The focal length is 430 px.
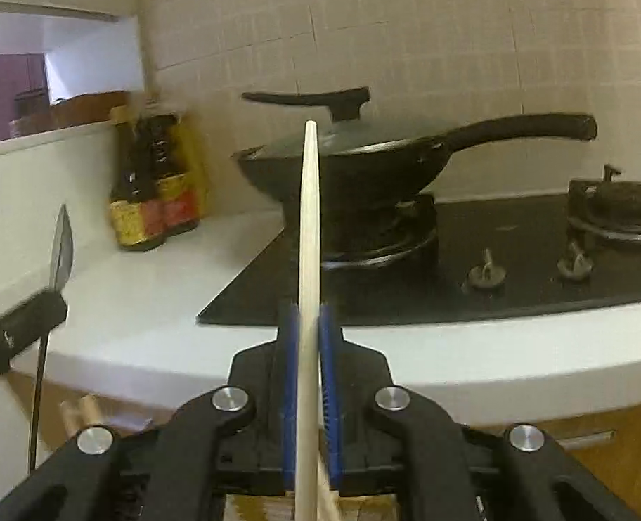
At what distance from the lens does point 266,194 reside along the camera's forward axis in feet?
1.869

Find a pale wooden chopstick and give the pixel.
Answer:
[309, 233]

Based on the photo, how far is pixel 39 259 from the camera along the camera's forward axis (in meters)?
0.603

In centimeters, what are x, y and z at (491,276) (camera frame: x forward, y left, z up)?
(42.5, -17.8, -2.0)

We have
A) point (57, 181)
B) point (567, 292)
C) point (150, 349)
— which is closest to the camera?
point (567, 292)

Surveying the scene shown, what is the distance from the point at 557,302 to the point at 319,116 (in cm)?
62.9

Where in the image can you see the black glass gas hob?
(523, 261)

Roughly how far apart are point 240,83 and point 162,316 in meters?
0.574

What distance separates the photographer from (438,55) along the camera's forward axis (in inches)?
29.51

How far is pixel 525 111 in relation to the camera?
0.749 metres

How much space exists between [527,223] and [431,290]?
0.246m

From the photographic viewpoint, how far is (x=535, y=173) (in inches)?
31.04

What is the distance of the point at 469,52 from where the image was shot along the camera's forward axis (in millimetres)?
733

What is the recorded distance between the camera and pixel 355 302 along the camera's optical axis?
18.14 inches

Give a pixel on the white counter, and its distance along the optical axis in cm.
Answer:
(186, 310), 50.4 cm

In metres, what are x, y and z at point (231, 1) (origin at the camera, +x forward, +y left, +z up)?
(0.788, 0.190, 0.550)

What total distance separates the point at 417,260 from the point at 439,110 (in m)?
0.403

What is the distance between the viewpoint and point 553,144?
759 millimetres

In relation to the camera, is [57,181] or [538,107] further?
[538,107]

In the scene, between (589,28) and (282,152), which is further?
(589,28)
